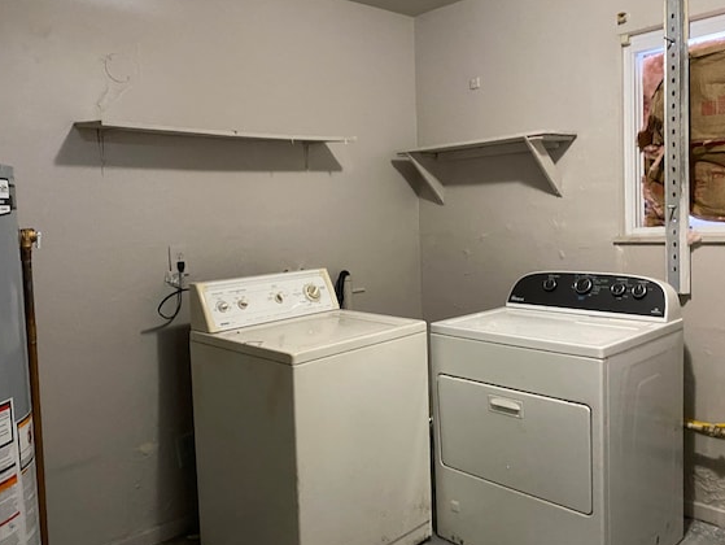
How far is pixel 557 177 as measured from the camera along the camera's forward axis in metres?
2.78

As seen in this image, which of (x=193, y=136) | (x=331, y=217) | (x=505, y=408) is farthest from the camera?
(x=331, y=217)

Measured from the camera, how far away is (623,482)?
6.71 ft

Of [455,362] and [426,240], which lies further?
[426,240]

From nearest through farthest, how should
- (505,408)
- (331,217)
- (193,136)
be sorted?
(505,408)
(193,136)
(331,217)

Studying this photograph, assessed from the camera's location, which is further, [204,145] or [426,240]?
[426,240]

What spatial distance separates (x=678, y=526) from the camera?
7.68ft

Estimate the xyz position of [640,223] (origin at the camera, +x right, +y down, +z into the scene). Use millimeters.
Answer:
(1133, -198, 2600)

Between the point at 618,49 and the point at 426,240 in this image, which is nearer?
the point at 618,49

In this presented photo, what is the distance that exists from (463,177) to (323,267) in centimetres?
85

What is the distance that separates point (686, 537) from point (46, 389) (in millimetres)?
2400

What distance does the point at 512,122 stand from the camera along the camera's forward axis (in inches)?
116

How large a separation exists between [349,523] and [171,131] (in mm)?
1525

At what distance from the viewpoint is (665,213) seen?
7.90ft

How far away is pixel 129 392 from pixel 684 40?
2.44 m

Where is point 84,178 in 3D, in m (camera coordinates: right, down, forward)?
(-0.98, -0.33, 2.31)

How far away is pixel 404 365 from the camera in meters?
2.32

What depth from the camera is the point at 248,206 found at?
2758 millimetres

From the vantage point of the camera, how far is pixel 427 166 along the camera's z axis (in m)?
3.31

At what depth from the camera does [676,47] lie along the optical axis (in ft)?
7.71

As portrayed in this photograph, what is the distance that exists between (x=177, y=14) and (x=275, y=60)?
0.46 meters

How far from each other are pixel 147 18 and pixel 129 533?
194 centimetres

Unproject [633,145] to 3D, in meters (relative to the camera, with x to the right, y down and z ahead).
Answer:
(1.09, -0.51, 2.56)
